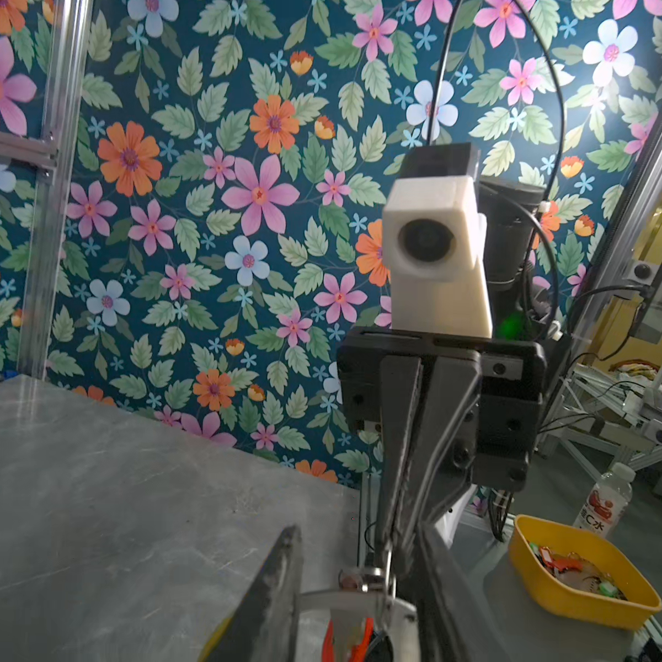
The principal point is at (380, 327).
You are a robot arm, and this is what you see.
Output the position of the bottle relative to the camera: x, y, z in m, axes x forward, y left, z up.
[0.796, -0.526, -0.346]
